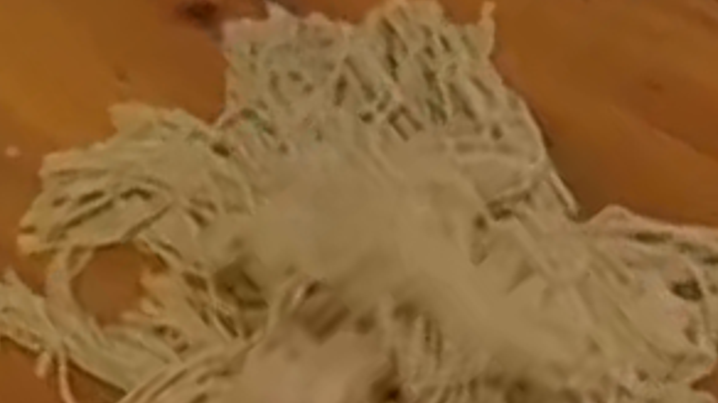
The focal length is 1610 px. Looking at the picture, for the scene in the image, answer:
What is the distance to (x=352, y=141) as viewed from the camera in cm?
56.6

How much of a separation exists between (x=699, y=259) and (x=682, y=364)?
58 mm

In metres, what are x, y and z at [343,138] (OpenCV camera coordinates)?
(-0.006, -0.022, 0.568)

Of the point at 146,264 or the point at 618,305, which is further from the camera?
the point at 146,264

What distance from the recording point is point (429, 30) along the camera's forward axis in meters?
0.645

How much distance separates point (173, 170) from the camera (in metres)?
0.593

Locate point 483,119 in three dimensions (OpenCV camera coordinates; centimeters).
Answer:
(4.5, -3.0, 59.1)

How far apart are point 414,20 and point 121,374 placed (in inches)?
7.80

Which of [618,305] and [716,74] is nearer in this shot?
[618,305]

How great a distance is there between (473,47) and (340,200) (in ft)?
0.607

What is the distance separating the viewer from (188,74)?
0.674m

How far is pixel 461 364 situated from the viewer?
0.481 metres

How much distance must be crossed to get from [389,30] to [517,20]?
62mm

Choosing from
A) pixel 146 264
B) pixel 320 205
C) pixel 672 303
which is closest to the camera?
pixel 320 205

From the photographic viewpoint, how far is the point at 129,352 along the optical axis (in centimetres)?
54.9

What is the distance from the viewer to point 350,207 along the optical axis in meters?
0.481

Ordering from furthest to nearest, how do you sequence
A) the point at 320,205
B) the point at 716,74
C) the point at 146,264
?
the point at 716,74 → the point at 146,264 → the point at 320,205

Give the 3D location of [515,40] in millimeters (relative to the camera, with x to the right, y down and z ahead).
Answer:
(65, -67, 673)

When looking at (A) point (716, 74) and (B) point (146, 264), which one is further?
(A) point (716, 74)

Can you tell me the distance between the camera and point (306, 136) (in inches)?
22.69

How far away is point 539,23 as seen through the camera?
2.221 ft

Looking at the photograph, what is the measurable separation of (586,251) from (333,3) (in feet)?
0.720

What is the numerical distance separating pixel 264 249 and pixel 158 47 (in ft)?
0.725
